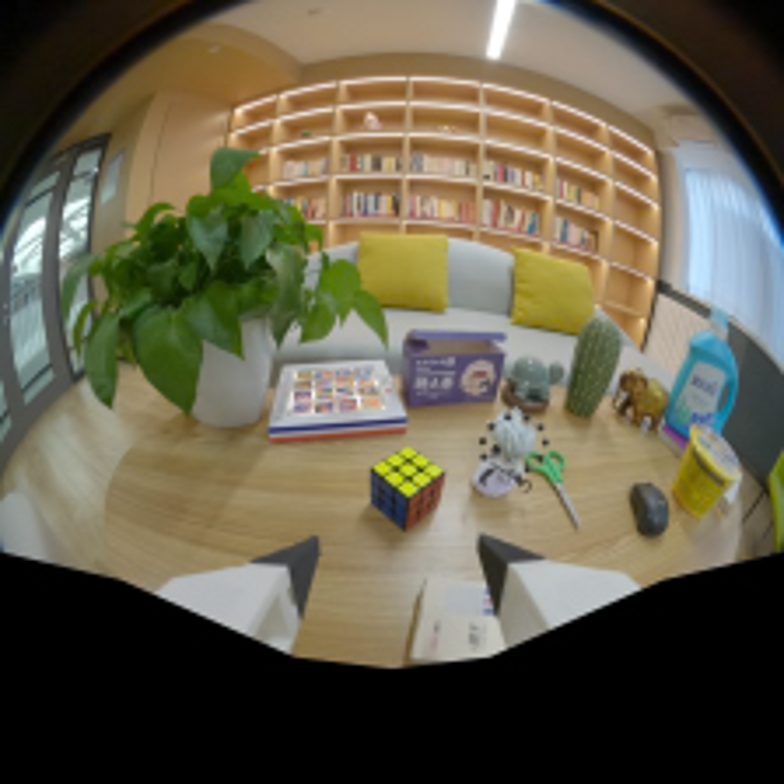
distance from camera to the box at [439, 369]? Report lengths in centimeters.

45.5 centimeters

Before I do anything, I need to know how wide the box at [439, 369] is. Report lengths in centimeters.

10.6 centimeters

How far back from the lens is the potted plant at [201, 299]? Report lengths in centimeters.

24.6 centimeters

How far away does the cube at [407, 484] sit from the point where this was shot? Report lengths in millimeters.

272 millimeters

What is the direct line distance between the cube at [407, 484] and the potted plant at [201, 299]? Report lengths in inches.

10.6 inches

